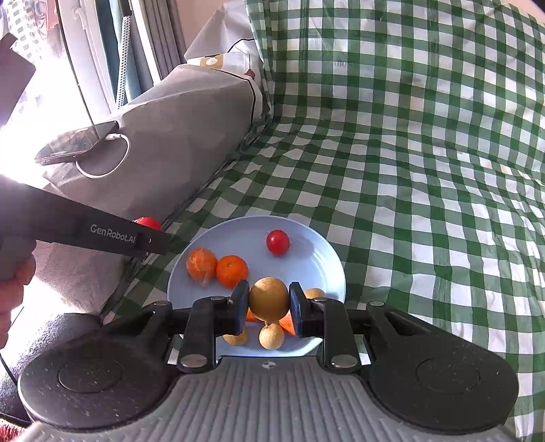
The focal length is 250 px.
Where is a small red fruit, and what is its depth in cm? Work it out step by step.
Position in the image: (277, 241)
Edges: (278, 229), (278, 256)
Span in pixels = 256 - 229 = 27 px
Physical span ≈ 3.4 cm
Depth = focal length · physical span / span in pixels = 250 · 3.4 / 27 = 31.5 cm
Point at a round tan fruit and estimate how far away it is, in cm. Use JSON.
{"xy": [268, 297], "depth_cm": 11.7}
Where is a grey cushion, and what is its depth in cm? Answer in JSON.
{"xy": [177, 112], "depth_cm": 35.3}
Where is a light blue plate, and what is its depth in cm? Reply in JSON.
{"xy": [327, 252], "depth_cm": 29.7}
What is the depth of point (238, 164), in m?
0.474
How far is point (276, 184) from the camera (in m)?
0.427
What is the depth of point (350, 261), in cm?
31.2
